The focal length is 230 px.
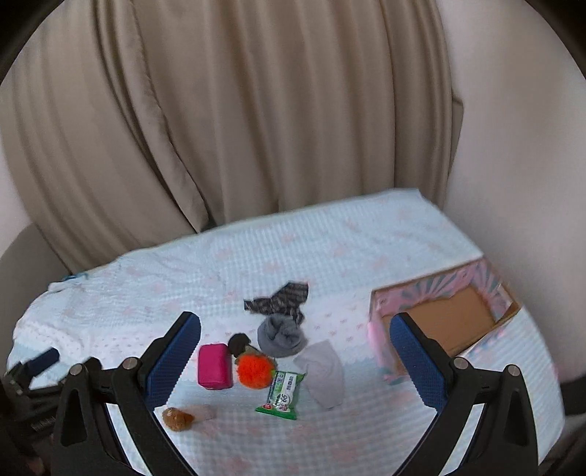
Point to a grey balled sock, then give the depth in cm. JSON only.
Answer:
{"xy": [280, 337], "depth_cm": 40.6}

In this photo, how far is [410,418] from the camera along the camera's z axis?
0.274 meters

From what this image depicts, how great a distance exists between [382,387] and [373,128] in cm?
78.4

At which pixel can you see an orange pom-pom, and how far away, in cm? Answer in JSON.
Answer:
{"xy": [255, 371], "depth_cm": 36.2}

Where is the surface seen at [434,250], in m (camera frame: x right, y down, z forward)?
(0.402, 0.009, 0.552)

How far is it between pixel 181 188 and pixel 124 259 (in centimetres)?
44.6

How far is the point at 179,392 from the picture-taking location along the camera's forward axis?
37.7cm

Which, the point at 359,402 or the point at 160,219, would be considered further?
the point at 160,219

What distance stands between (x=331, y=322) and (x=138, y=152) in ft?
2.507

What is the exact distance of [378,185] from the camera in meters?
0.852

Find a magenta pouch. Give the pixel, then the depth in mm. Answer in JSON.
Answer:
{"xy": [214, 369], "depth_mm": 377}

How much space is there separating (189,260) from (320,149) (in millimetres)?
594

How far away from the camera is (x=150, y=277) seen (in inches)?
26.31

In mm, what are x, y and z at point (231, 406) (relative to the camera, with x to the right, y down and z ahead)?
(-125, 317, 354)

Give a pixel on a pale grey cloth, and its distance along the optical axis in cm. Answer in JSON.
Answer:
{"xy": [324, 372], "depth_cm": 38.6}

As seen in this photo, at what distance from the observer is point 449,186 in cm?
77.0

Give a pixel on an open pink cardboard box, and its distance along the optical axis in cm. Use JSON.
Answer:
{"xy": [444, 323], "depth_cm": 38.9}

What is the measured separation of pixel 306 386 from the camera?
1.215 ft

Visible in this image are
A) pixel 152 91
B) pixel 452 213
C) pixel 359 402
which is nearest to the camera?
pixel 359 402

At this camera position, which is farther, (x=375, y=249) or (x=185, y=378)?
(x=375, y=249)

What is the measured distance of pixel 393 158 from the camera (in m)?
0.777

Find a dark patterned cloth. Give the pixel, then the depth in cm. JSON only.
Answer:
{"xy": [280, 300], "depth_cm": 50.9}

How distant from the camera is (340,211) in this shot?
70.9 cm
